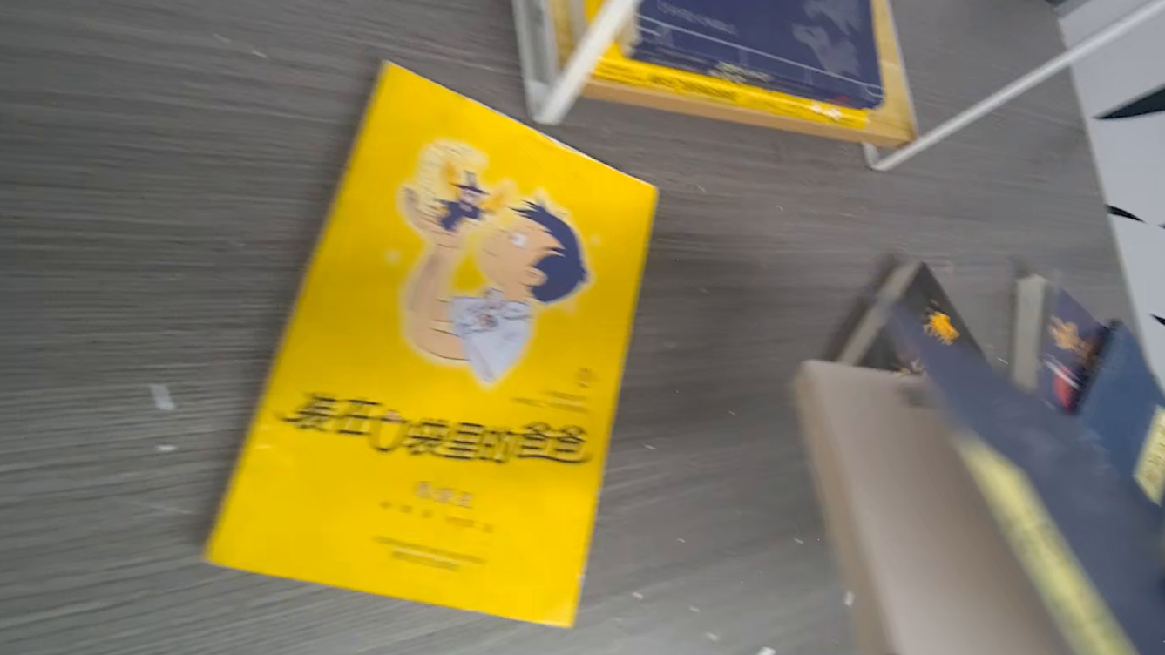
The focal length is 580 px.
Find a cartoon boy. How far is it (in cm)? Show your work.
Position in the image: (530, 253)
Endpoints: (492, 191), (498, 378)
Span in the image = √((498 - 492)² + (378 - 191)²) = 187 px
Real span ≈ 8.5 cm
Depth = focal length × real span / span in the image = 580 × 8.5 / 187 = 26.4 cm
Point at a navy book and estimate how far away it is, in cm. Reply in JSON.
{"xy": [756, 7], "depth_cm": 31.5}
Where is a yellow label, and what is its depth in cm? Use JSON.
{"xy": [1162, 439], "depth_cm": 53.4}
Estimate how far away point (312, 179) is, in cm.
26.0
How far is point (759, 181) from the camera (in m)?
0.394
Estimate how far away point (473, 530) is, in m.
0.248
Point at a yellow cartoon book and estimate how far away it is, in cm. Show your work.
Position in the image: (419, 468)
Endpoints: (386, 594), (547, 138)
Span in the image = √((547 - 386)² + (594 - 138)²) = 484 px
Real span ≈ 21.0 cm
Depth = focal length × real span / span in the image = 580 × 21.0 / 484 = 25.2 cm
